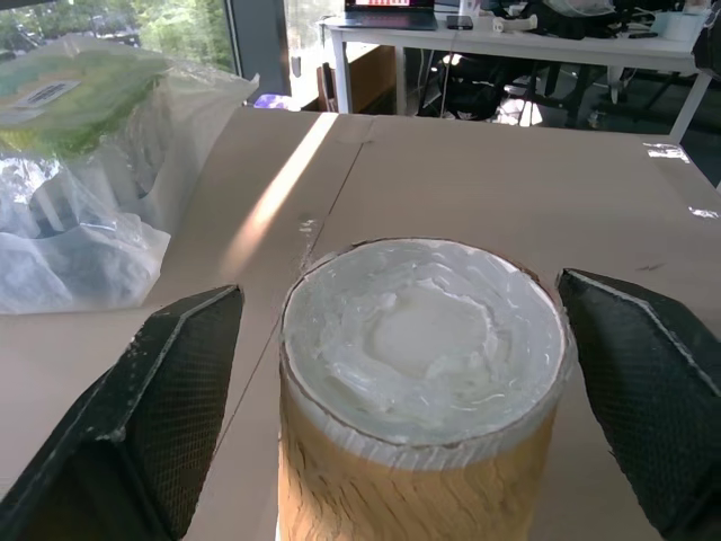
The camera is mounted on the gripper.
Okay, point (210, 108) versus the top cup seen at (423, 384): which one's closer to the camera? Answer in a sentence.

Of point (210, 108) and the top cup seen at (423, 384), the one in front from the camera's view is the top cup seen at (423, 384).

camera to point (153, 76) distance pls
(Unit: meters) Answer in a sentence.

From where the picture was taken, point (153, 76) is about 0.364 meters away.

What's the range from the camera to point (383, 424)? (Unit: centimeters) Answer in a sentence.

Measured from the camera, point (383, 424) is 6.7 centimeters away.

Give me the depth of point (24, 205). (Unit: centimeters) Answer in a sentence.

From the viewpoint of this photo, point (24, 205) is 28.6 centimeters away.

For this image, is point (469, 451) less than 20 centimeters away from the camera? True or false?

true

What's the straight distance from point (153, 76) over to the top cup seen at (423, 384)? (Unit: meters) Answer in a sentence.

Point (153, 76) and the top cup seen at (423, 384) are 0.388 meters apart.

